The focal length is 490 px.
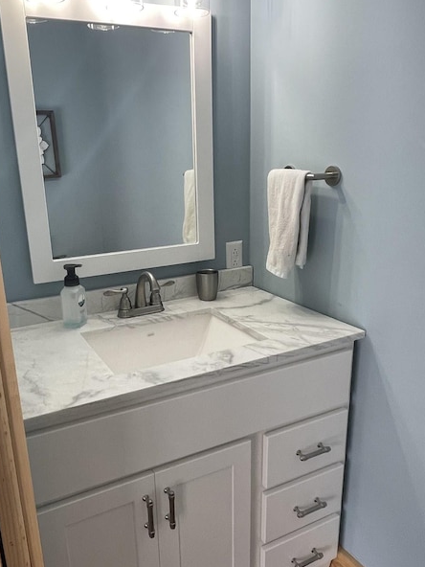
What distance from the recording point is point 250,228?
1.82 m

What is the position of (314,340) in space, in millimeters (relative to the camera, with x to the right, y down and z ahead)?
(267, 151, 1302)

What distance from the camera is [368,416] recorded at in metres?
1.41

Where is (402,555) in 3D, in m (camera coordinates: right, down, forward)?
(0.53, 0.76, 1.37)

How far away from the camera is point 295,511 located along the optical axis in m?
1.41

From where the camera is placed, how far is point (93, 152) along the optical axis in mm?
1484

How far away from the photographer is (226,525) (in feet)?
4.22

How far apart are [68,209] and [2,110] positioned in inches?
12.5

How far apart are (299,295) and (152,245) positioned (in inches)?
20.0

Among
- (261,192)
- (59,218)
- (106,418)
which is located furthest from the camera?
(261,192)

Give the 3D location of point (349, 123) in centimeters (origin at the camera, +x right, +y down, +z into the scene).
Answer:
(36, -42, 134)

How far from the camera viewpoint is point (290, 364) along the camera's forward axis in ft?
4.15

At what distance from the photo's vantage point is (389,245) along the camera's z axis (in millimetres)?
1274

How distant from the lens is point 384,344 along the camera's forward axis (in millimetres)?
1325

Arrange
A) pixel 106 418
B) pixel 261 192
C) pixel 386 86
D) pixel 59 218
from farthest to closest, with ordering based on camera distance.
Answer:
pixel 261 192 → pixel 59 218 → pixel 386 86 → pixel 106 418

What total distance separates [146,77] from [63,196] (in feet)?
1.49

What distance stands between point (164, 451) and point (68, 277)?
1.95 feet

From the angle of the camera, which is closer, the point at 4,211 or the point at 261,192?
the point at 4,211

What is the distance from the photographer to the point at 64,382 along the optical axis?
109cm

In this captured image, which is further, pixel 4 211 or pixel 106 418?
pixel 4 211

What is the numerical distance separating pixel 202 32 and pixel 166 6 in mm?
135

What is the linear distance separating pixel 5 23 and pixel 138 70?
39 cm
